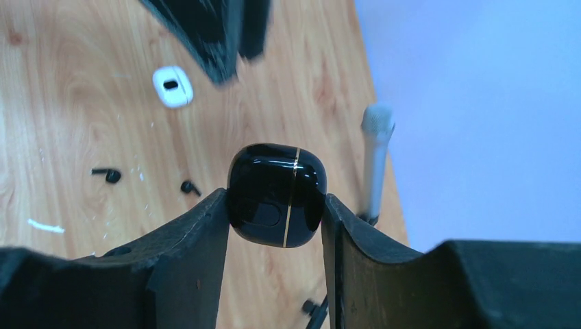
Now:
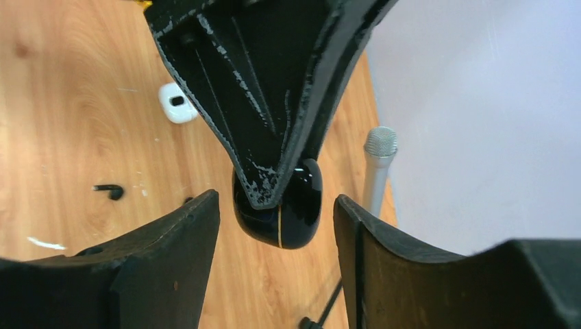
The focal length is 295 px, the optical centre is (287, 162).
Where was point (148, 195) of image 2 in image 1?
[145, 179]
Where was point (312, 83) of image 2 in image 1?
moved
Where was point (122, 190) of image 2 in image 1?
[119, 173]
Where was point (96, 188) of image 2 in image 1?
[94, 171]
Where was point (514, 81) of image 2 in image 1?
[513, 52]
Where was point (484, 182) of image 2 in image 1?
[487, 158]
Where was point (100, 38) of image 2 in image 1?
[92, 25]
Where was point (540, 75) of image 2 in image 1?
[540, 42]
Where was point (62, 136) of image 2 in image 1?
[57, 121]
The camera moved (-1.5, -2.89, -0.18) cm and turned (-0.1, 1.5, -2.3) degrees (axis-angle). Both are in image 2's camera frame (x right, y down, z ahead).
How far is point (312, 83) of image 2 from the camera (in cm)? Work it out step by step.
In image 1: it moved, so can't triangulate
Estimated depth ≈ 8.8 cm
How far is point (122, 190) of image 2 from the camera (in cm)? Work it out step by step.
In image 1: (119, 173)
Lens distortion: small
Without the rotation = (119, 173) rotated by (0.1, -1.5, 2.3) degrees = (108, 166)
Disparity in y = 166 − 190 = -24 px
Pixels from centre = 166 − 162 = 4 px
Depth = (focal length × move down − pixels from centre × move ahead) / disparity = (295 × (-2.89) − 4 × (-0.18)) / (-24) = (-852.55 − (-0.72)) / (-24) = -851.83 / (-24) = 35.5 cm
